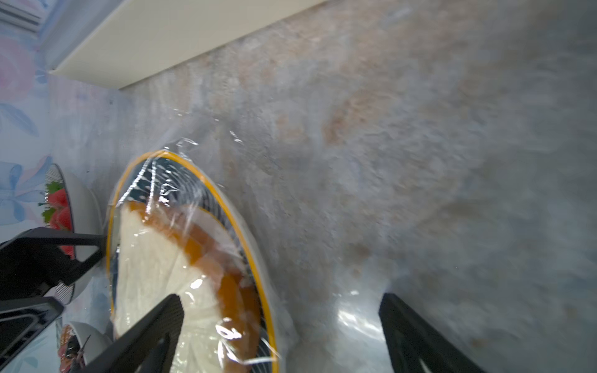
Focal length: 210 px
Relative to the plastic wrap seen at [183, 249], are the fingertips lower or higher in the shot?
lower
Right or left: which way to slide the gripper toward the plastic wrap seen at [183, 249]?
left
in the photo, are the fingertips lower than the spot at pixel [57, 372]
no
